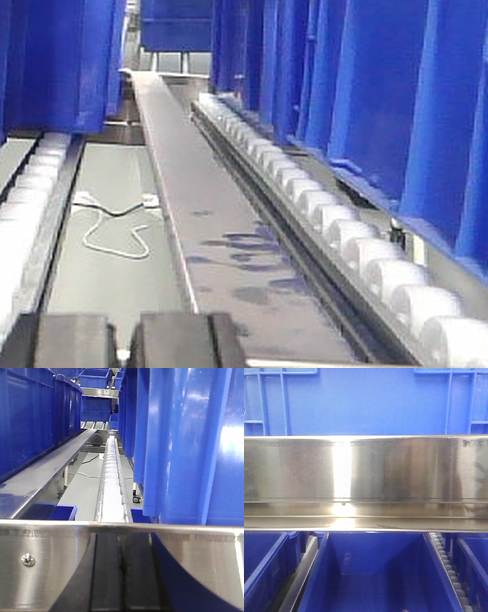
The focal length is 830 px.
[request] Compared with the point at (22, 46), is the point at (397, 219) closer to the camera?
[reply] Yes.
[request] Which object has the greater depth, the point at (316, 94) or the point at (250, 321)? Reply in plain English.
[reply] Of the two, the point at (316, 94) and the point at (250, 321), the farther is the point at (316, 94).
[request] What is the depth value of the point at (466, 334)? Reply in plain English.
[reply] Measured from the camera, the point at (466, 334) is 30.9 centimetres away.
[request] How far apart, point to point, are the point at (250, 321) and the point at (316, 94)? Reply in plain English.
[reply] Taking depth into account, the point at (250, 321) and the point at (316, 94) are 30.8 centimetres apart.
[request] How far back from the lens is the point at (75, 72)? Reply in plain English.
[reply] Along the camera's viewing axis, the point at (75, 72) is 67.0 centimetres out.
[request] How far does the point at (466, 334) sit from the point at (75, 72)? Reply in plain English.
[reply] The point at (466, 334) lies at a distance from the point at (75, 72) of about 44.3 centimetres.
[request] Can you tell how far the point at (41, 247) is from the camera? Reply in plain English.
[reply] Seen from the camera, the point at (41, 247) lies at a depth of 39.2 centimetres.
